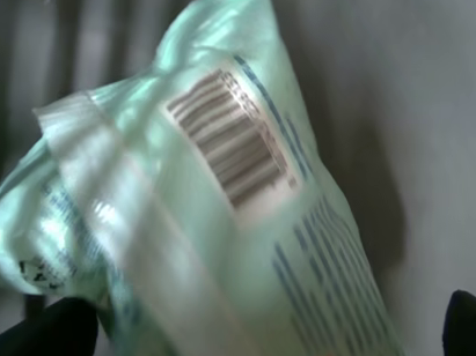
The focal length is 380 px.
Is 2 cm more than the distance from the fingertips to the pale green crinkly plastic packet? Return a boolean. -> false
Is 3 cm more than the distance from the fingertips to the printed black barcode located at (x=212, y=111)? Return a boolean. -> false
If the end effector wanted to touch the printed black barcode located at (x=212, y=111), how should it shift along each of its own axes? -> left by 1.0 cm / up by 5.0 cm / forward by 1.0 cm
